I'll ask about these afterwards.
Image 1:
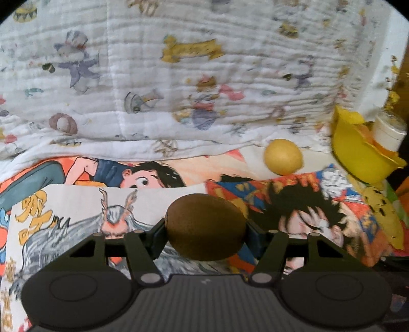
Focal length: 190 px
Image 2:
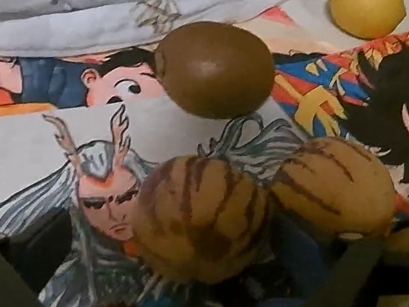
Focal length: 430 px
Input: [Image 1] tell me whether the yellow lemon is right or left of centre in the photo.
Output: Right
